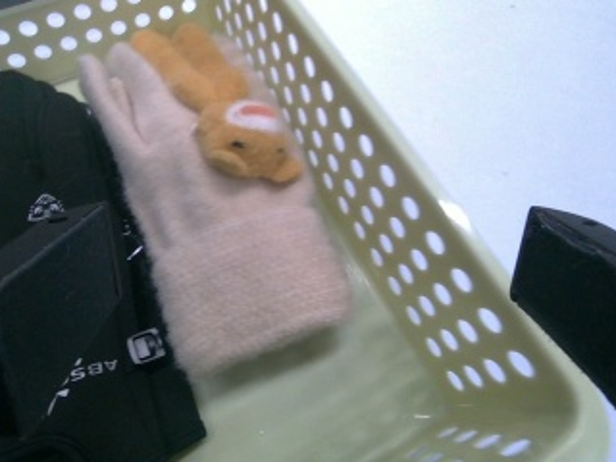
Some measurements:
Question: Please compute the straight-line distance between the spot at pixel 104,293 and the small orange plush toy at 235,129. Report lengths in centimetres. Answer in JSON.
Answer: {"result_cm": 10.0}

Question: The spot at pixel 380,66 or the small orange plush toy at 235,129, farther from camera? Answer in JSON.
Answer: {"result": "spot at pixel 380,66"}

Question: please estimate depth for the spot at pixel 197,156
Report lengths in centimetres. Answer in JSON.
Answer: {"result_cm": 17.5}

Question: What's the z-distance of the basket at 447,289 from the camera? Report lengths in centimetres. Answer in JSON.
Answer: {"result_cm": 15.0}

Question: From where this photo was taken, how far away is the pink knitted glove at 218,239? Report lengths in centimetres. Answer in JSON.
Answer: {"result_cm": 16.7}

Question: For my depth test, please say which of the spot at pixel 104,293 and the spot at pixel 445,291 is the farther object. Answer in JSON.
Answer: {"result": "spot at pixel 445,291"}

